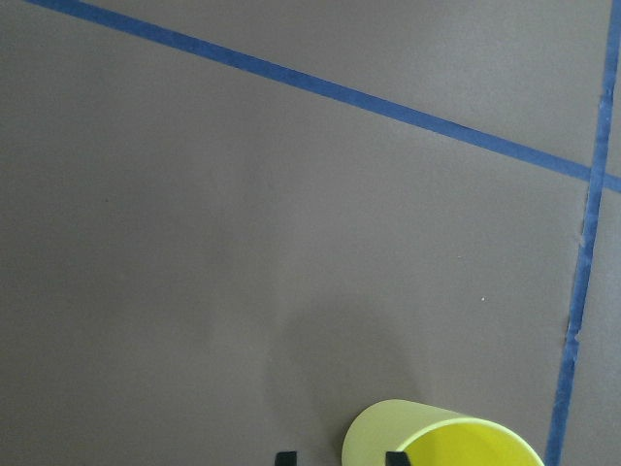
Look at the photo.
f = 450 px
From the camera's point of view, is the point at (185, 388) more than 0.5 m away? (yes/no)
No.
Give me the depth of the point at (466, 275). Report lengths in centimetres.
Its depth is about 26.3 cm.
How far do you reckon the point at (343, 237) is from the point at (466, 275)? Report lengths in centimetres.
It comes to 7.6 cm.
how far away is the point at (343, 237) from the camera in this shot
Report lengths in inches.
Its depth is about 10.0 in.
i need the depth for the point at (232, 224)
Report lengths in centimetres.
24.5 cm or so.
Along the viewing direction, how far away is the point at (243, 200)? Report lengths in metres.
Its depth is about 0.248 m.
